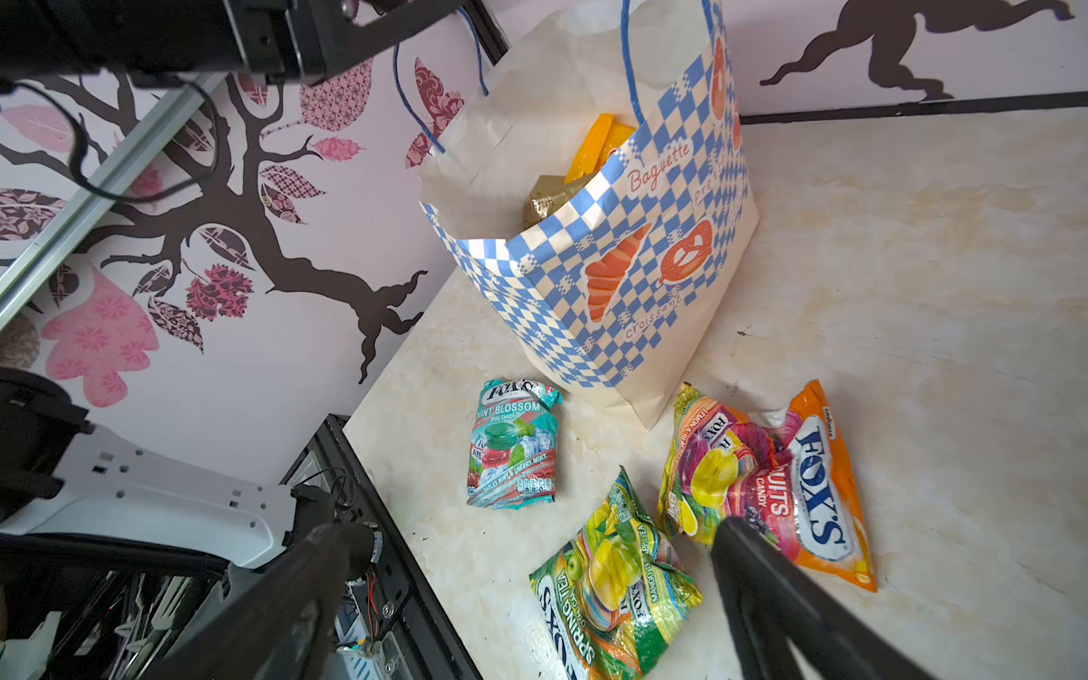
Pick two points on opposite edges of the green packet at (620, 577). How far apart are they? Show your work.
Actual size ≈ 12.6 cm
Edges: (545, 624), (671, 547)
Size in pixels = √((671 - 545)² + (624 - 547)²) = 148 px
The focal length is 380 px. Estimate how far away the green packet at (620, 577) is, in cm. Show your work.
Distance = focal length × actual size / size in pixels = 380 × 12.6 / 148 = 32.4 cm
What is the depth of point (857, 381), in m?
0.33
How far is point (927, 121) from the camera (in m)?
0.40
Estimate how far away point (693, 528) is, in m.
0.32
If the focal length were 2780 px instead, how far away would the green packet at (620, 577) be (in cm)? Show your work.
Distance = focal length × actual size / size in pixels = 2780 × 12.6 / 148 = 236.7 cm
